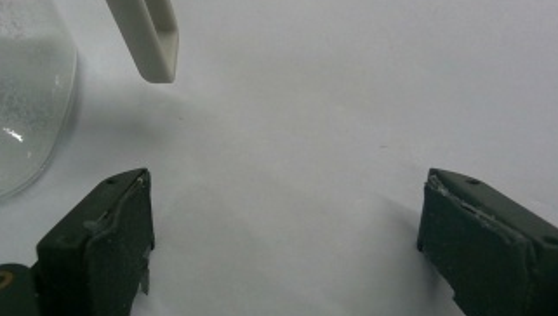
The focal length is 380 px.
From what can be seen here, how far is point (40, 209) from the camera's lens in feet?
0.346

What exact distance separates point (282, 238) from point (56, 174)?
72 mm

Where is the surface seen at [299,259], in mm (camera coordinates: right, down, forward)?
(6, 28, 103)

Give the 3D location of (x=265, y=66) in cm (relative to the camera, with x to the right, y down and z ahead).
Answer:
(-0.5, -3.3, 13.7)

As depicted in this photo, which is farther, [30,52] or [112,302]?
[30,52]

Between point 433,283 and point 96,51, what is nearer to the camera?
point 433,283

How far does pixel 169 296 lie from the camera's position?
96 mm

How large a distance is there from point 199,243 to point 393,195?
0.059 meters

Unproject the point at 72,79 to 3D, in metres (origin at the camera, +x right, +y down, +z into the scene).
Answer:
(-0.073, -0.028, 0.129)

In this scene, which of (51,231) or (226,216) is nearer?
(51,231)

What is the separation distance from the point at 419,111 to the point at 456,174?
0.150 ft

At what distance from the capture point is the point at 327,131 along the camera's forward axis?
0.124m

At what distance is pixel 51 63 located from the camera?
0.132 meters

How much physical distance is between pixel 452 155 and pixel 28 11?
166mm

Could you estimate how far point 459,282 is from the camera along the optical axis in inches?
3.06

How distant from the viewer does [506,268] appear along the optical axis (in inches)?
2.59

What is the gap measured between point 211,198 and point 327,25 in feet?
0.275

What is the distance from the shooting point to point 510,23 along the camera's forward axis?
155mm

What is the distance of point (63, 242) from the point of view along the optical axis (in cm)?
5.8

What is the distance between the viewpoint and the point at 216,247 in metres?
0.103

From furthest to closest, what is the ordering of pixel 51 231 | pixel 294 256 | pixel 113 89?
pixel 113 89 > pixel 294 256 > pixel 51 231

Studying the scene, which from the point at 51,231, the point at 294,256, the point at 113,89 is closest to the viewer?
the point at 51,231

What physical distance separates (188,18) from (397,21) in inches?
3.21
